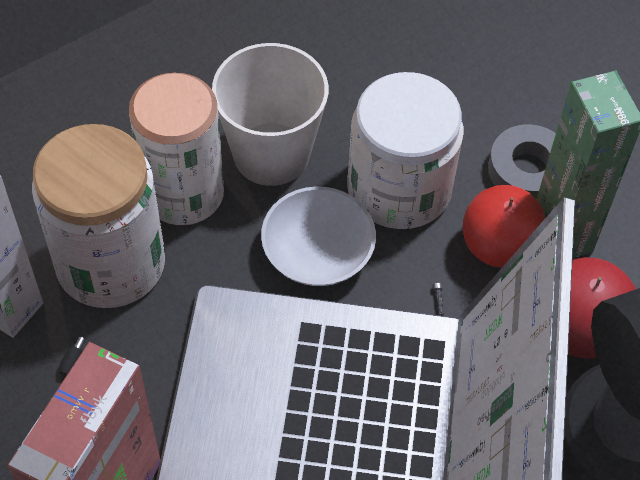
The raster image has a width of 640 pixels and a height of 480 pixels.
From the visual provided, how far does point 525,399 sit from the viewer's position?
83.3 centimetres

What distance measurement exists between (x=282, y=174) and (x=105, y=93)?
18.2 cm

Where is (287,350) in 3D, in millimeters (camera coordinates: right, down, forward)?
(-25, 84, 1003)

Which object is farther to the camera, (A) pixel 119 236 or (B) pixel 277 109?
(B) pixel 277 109

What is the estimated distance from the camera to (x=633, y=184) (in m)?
1.103

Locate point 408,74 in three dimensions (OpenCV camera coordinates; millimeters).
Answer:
(68, -128, 1025)

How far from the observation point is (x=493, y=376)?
2.965ft

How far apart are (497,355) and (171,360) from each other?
0.257m

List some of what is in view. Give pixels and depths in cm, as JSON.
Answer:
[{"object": "plug", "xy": [71, 356], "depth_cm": 99.7}]

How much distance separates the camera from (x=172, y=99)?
0.986 m

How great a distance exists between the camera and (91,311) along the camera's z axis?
3.381 feet

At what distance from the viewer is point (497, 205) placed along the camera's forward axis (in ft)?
3.340

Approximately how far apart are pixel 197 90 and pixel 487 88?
287 millimetres

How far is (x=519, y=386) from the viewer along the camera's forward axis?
33.45 inches

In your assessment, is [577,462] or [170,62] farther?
[170,62]

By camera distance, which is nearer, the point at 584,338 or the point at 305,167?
the point at 584,338

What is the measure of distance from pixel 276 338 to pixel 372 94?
0.657 feet

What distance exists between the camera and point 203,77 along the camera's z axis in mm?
1151
